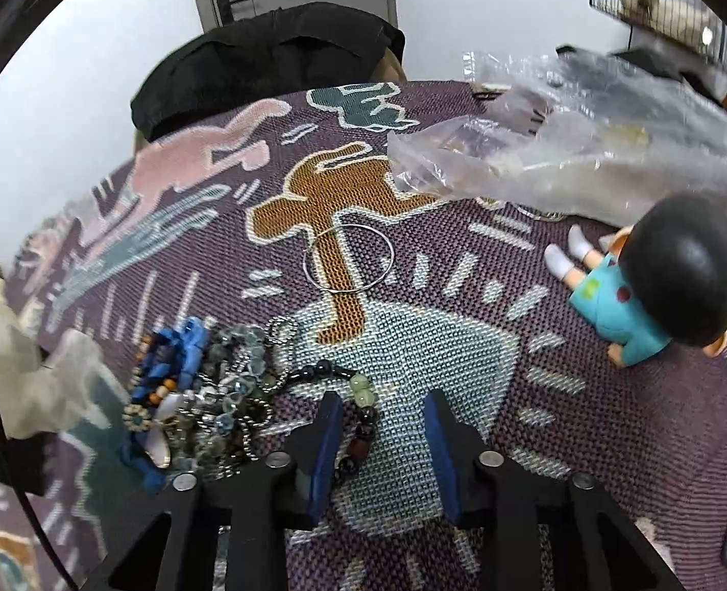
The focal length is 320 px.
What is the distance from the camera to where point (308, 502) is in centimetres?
6.3

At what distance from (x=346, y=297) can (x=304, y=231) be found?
6.3 cm

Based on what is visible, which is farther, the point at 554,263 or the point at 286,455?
the point at 554,263

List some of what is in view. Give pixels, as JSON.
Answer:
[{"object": "bead bracelet", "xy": [360, 418]}]

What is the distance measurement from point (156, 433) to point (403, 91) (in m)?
0.388

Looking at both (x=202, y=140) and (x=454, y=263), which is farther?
(x=202, y=140)

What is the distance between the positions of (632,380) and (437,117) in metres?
0.293

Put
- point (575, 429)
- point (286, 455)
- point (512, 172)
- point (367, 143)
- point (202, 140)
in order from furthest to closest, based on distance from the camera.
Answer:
1. point (202, 140)
2. point (367, 143)
3. point (512, 172)
4. point (575, 429)
5. point (286, 455)

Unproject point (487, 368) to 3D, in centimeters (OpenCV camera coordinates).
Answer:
(5.4, 3.1, 12.7)

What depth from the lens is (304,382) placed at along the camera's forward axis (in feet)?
0.443

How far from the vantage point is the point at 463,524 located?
0.188 feet

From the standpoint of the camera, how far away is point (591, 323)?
0.126 meters

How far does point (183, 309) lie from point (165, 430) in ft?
0.255

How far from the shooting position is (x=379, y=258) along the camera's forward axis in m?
0.172

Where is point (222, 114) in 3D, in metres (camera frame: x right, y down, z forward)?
(-0.167, -0.215, 0.299)

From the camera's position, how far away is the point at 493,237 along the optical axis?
0.173m

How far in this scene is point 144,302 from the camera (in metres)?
0.182

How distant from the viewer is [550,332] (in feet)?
0.433
